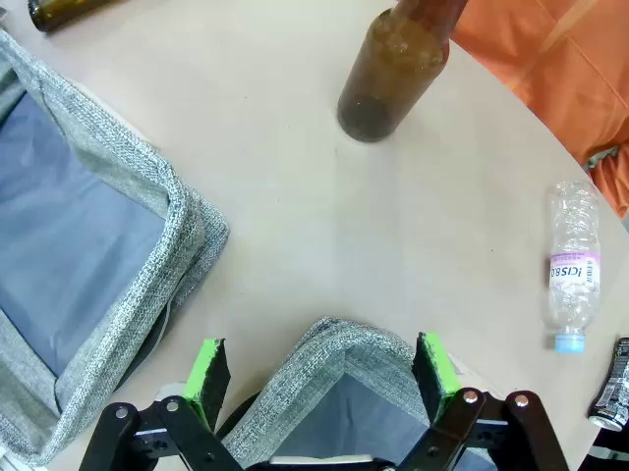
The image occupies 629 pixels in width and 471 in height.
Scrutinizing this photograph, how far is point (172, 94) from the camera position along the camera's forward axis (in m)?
0.274

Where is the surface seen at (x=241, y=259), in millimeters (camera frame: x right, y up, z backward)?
(-56, -13, -264)

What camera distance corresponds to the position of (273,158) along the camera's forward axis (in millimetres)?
279

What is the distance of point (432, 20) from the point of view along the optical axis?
15.8 cm

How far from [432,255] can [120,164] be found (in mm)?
244

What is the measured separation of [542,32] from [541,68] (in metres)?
0.045

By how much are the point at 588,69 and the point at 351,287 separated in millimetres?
334

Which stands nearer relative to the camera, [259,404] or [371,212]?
[259,404]

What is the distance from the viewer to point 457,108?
31.7 cm

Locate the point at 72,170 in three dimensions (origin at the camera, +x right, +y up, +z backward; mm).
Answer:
(-205, 61, -245)

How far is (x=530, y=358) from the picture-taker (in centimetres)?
29.0

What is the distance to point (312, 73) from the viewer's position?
298 millimetres

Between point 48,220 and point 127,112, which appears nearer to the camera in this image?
point 48,220

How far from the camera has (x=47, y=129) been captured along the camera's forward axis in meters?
0.243

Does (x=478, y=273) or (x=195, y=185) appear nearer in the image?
(x=195, y=185)

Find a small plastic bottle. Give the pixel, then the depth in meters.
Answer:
(569, 271), 0.271 meters

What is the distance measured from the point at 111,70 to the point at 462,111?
0.346 m

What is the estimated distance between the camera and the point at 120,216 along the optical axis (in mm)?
247
